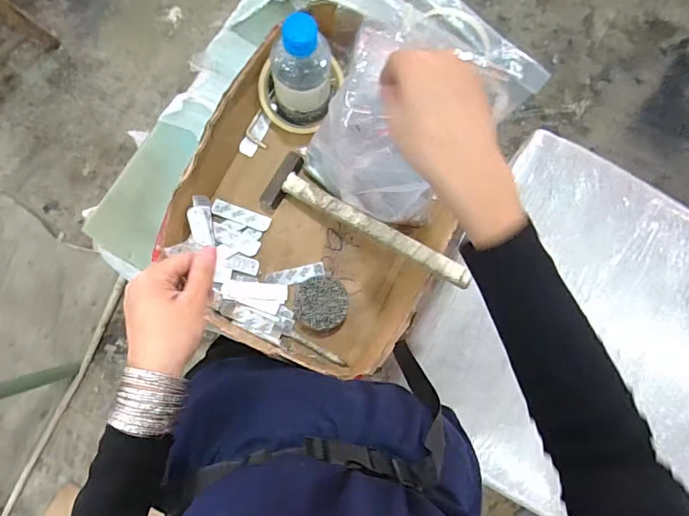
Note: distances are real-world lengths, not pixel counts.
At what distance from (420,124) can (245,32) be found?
0.326m

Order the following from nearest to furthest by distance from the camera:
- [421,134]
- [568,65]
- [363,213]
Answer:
[421,134]
[363,213]
[568,65]

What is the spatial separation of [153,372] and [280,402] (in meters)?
0.107

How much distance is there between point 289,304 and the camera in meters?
0.501

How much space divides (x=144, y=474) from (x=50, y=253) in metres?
1.163

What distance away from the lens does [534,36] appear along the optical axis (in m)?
1.475

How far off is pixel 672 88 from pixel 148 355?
69.33 inches

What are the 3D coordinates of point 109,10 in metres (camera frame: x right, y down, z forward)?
(-0.702, -0.739, 1.363)

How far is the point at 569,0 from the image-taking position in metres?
1.473

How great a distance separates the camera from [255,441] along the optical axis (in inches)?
13.60

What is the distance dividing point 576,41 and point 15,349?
6.274 ft

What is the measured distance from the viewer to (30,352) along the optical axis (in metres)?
1.268

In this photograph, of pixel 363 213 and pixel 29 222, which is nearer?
pixel 363 213

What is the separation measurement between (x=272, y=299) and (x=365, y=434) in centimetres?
19.6

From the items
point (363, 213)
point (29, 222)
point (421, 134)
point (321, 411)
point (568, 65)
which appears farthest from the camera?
point (568, 65)

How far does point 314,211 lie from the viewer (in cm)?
51.1

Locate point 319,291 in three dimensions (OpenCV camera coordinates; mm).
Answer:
(-27, 36, 491)

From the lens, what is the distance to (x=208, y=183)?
49.1 cm

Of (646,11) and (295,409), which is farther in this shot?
(646,11)

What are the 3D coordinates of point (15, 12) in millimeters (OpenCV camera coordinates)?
(-933, -696, 1294)

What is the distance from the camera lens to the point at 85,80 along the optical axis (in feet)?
4.408

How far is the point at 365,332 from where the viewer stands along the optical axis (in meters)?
0.502

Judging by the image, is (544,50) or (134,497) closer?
(134,497)
